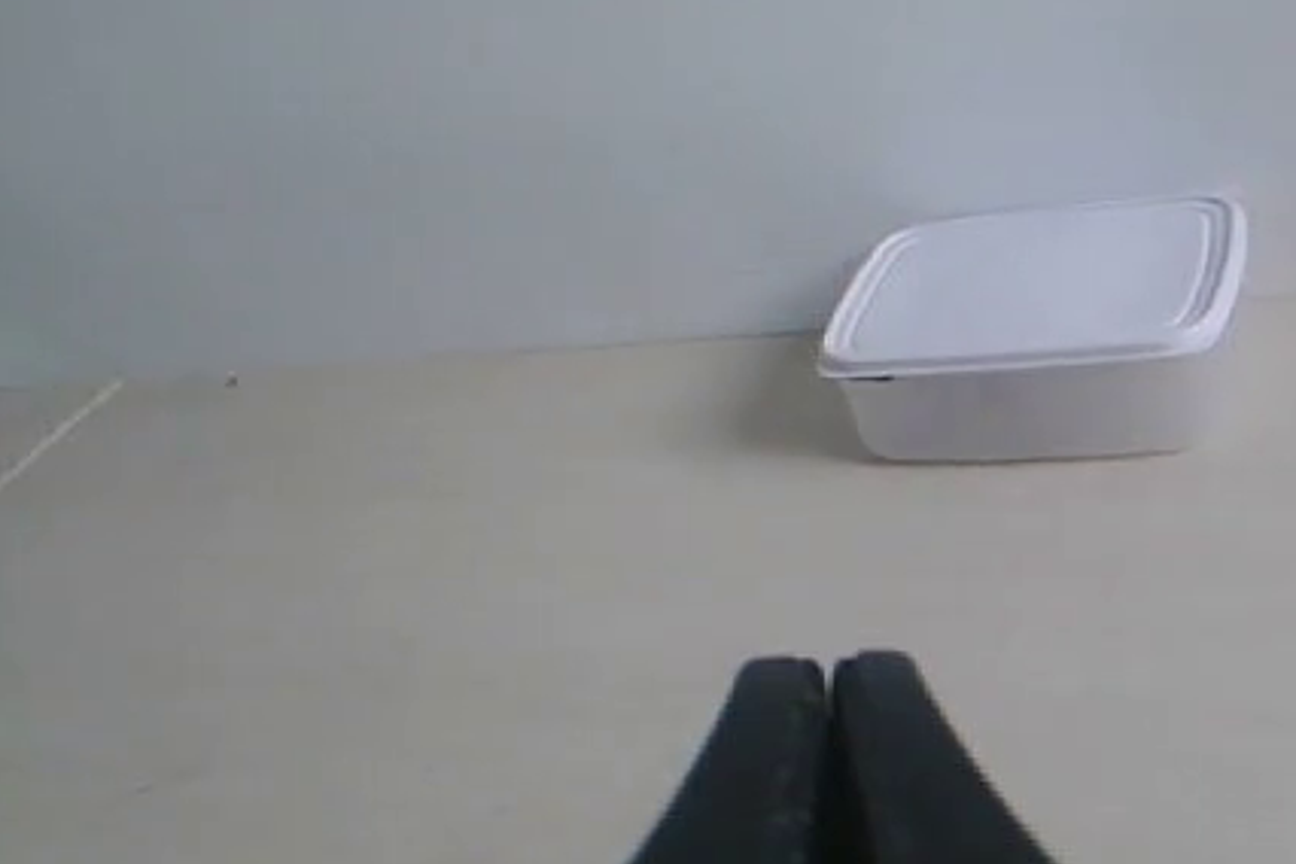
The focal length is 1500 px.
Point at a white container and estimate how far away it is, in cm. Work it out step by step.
Location: (1038, 330)
Edges: (821, 347), (1231, 322)
Span in the image = √((1231 − 821)² + (347 − 322)²) = 411 px
Physical span ≈ 18.4 cm
Distance = focal length × physical span / span in the image = 1500 × 18.4 / 411 = 67.2 cm
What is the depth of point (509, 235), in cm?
86.1
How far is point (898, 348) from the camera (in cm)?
67.5
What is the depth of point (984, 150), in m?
0.733
